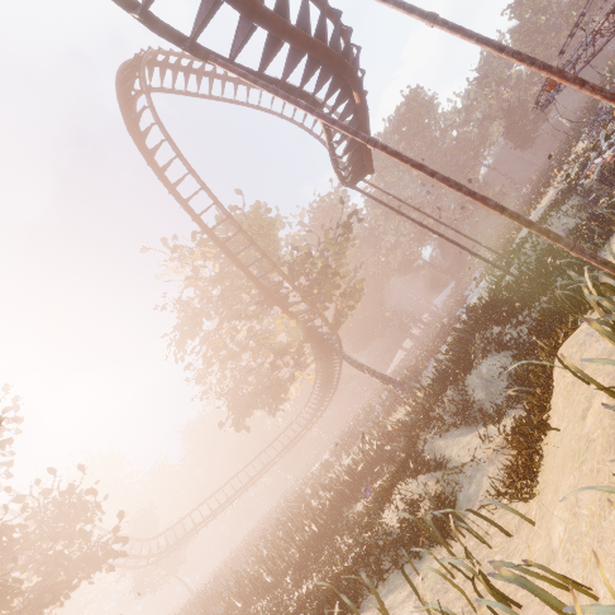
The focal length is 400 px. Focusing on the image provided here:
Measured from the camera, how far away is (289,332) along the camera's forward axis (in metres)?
25.4

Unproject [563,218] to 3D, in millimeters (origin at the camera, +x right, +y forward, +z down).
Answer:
(12370, 18580, -4275)

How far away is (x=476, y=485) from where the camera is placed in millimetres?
9195

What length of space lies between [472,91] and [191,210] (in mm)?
65182

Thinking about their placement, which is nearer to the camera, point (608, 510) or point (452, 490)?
point (608, 510)

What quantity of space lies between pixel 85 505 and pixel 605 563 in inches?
730

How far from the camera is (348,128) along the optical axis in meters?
7.56

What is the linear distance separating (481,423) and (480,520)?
176 inches

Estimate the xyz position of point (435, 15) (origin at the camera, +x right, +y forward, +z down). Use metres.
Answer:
(2.13, 6.56, -4.76)

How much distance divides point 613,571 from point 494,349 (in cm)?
1133

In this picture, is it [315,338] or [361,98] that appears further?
[315,338]

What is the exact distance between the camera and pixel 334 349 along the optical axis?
29.2 meters

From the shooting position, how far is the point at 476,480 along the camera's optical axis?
9.33 m

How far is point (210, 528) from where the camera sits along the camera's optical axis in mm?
75732

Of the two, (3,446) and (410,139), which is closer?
(3,446)

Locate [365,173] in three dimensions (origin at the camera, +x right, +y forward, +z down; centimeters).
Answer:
(287, 1949, -642)

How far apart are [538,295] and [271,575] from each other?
16558mm

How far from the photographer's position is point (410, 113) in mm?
67301

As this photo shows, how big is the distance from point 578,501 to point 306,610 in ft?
20.4

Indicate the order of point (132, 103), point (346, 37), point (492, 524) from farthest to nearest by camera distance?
point (132, 103) > point (346, 37) > point (492, 524)

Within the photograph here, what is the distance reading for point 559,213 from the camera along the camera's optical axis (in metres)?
18.7

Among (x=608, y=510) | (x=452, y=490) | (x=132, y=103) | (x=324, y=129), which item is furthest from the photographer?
(x=132, y=103)

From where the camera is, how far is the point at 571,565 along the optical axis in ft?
14.3
